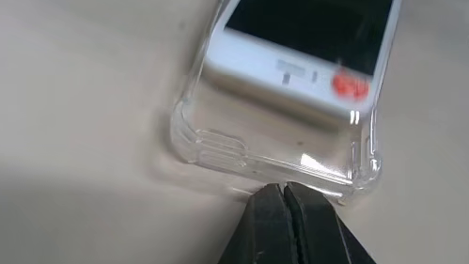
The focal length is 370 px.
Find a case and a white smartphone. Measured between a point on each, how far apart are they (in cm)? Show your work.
Case: at (224, 131), depth ≈ 10.7 cm
White smartphone: at (303, 34), depth ≈ 11.6 cm
Difference across the image ≈ 4.0 cm
Depth difference = 11.6 − 10.7 = 0.9 cm
Straight-line distance = √(difference across the image² + depth difference²) = √(4.0² + 0.9²) = 4.1 cm
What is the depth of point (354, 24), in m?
0.12
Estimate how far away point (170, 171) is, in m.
0.10
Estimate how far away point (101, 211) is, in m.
0.09
